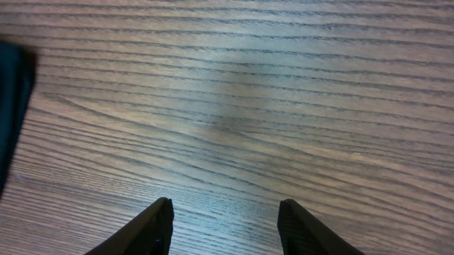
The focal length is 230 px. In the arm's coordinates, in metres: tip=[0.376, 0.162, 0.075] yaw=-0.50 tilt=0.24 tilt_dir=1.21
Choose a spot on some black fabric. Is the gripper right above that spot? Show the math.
Black fabric: at (16, 61)
Going straight down, the gripper lands at: (228, 152)
Offset right in the picture ≈ -0.161 m
Offset up in the picture ≈ 0.068 m
Picture right, in the arm's axes = (cos(yaw), sin(yaw)) = (cos(-0.50), sin(-0.50)) = (0.878, -0.479)
Picture up, in the arm's axes = (-sin(yaw), cos(yaw)) = (0.479, 0.878)
Move = offset right × picture right + offset up × picture up = -0.161 × (0.878, -0.479) + 0.068 × (0.479, 0.878) = (-0.109, 0.137) m
Goal = tip + move = (0.376, 0.162) + (-0.109, 0.137) = (0.267, 0.299) m
Length of the move = √((-0.109)² + 0.137²) = 0.175 m
Lined up (within 0.02 m)? 0.175 ≥ 0.02, so no
